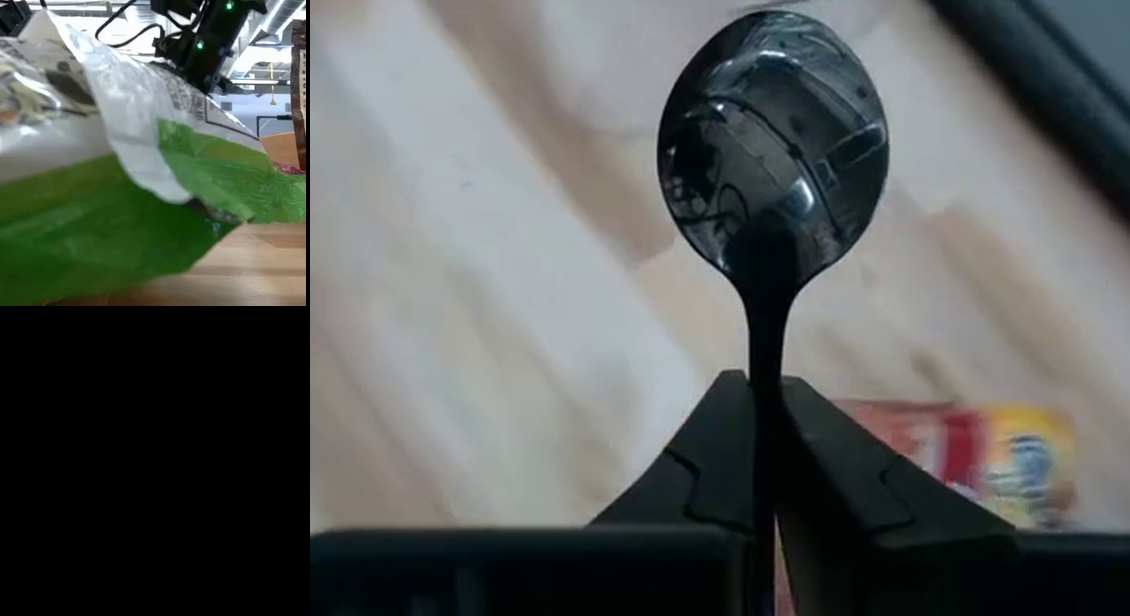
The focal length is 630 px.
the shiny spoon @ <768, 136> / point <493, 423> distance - 15.9cm
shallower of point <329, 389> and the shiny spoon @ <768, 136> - the shiny spoon @ <768, 136>
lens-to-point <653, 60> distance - 28.2cm
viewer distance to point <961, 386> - 26.9cm
